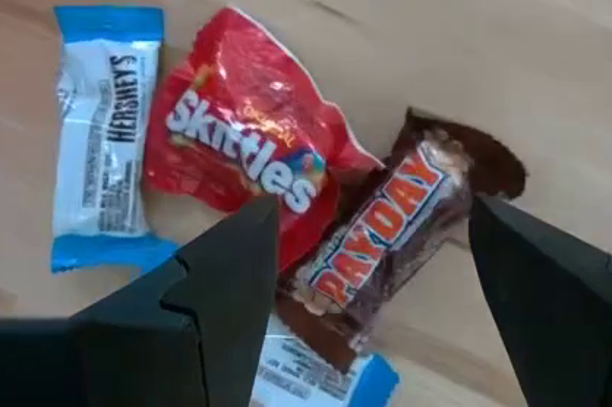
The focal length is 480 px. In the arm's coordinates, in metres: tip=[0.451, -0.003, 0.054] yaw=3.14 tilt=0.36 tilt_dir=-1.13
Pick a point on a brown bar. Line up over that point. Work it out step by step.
Brown bar: at (381, 232)
Where the gripper would land: (396, 196)
Error right in the image ≈ -0.005 m
Error up in the image ≈ -0.011 m
Image right, in the arm's axes = (cos(yaw), sin(yaw)) = (cos(3.14), sin(3.14)) = (-1.000, 0.002)
Image up, in the arm's axes = (-sin(yaw), cos(yaw)) = (-0.002, -1.000)
Move = error right * image right + error up * image up = -0.005 * (-1.000, 0.002) + (-0.011) * (-0.002, -1.000) = (0.005, 0.011) m
New position = tip + move = (0.451, -0.003) + (0.005, 0.011) = (0.456, 0.008) m
Length of the move = sqrt(0.005^2 + 0.011^2) = 0.012 m
Lined up to begin with (within 0.02 m)? 0.012 < 0.02, so yes
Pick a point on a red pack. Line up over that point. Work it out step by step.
Red pack: at (249, 158)
Where the gripper would land: (396, 196)
Error right in the image ≈ -0.046 m
Error up in the image ≈ 0.011 m
Image right, in the arm's axes = (cos(yaw), sin(yaw)) = (cos(3.14), sin(3.14)) = (-1.000, 0.002)
Image up, in the arm's axes = (-sin(yaw), cos(yaw)) = (-0.002, -1.000)
Move = error right * image right + error up * image up = -0.046 * (-1.000, 0.002) + 0.011 * (-0.002, -1.000) = (0.046, -0.011) m
New position = tip + move = (0.451, -0.003) + (0.046, -0.011) = (0.497, -0.014) m
Length of the move = sqrt(0.046^2 + (-0.011)^2) = 0.047 m
Lined up to begin with (within 0.02 m)? 0.047 >= 0.02, so no
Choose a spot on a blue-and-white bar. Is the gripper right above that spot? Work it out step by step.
Blue-and-white bar: at (104, 136)
Where the gripper would land: (396, 196)
Error right in the image ≈ -0.096 m
Error up in the image ≈ 0.018 m
Image right, in the arm's axes = (cos(yaw), sin(yaw)) = (cos(3.14), sin(3.14)) = (-1.000, 0.002)
Image up, in the arm's axes = (-sin(yaw), cos(yaw)) = (-0.002, -1.000)
Move = error right * image right + error up * image up = -0.096 * (-1.000, 0.002) + 0.018 * (-0.002, -1.000) = (0.096, -0.018) m
New position = tip + move = (0.451, -0.003) + (0.096, -0.018) = (0.547, -0.021) m
Length of the move = sqrt(0.096^2 + (-0.018)^2) = 0.098 m
Lined up (within 0.02 m)? 0.098 >= 0.02, so no
